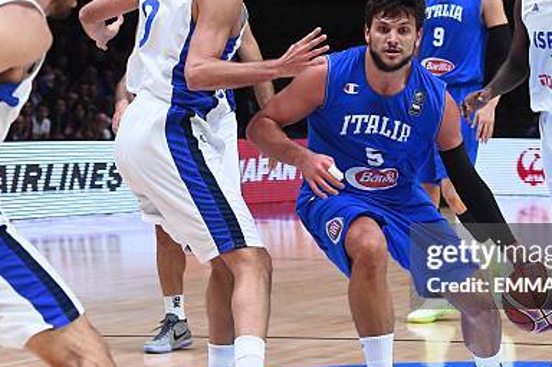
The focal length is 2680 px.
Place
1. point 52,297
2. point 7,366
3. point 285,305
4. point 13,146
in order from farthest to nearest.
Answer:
point 13,146
point 285,305
point 7,366
point 52,297

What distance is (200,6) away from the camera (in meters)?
9.82

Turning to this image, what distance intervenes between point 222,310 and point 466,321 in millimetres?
957

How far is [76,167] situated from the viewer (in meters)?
30.7

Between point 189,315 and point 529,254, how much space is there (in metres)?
5.08

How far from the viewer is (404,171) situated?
1030 cm

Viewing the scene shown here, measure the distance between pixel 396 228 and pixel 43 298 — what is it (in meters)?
3.38

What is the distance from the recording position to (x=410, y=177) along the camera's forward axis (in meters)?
10.4

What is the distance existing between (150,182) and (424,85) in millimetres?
1151

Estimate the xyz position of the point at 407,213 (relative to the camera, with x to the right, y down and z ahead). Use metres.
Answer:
(0.51, 0.12, 10.35)

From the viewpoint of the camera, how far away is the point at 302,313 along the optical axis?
16380 millimetres

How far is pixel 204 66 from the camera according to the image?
9.46 m

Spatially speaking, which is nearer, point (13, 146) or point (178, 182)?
point (178, 182)

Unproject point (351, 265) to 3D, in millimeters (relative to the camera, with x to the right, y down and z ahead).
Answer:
(279, 303, 9897)

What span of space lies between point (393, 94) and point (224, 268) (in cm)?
95

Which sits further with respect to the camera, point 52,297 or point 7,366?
point 7,366

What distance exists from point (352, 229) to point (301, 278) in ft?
33.4

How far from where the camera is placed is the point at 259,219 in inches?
1225

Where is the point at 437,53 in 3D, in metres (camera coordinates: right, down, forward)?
(1.00, -0.80, 16.59)

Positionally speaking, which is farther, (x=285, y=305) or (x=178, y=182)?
(x=285, y=305)

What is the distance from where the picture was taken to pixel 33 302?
6910 millimetres

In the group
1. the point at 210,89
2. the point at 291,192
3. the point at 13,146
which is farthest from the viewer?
the point at 291,192

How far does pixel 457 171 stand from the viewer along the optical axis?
1030 centimetres
